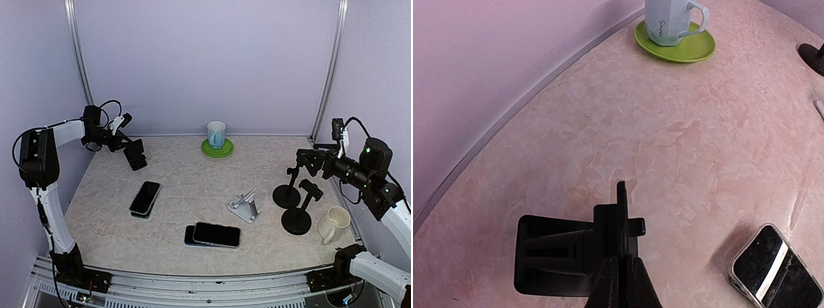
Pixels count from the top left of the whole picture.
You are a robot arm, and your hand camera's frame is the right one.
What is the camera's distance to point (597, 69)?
1.133 feet

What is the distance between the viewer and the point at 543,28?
0.968 feet

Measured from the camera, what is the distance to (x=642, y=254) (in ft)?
0.725

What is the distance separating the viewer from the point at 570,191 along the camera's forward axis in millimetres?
254

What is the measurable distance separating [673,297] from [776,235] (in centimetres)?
13.3

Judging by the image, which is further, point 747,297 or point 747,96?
point 747,96

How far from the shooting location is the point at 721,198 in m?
0.247

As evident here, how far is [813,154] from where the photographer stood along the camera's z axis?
0.886 feet

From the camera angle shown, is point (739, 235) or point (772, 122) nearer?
point (739, 235)

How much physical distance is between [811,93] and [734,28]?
0.733ft

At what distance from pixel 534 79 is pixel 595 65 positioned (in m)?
0.103

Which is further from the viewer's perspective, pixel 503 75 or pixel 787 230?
pixel 503 75

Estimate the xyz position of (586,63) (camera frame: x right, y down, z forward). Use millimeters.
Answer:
(-55, -151, 354)

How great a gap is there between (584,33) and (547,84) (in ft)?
0.412

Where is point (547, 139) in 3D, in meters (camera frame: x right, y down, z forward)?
(-0.094, -0.019, 0.286)

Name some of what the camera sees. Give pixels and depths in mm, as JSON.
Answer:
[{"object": "black stand", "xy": [561, 253], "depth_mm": 125}]

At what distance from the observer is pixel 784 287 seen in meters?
0.173

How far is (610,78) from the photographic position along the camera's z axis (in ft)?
1.099
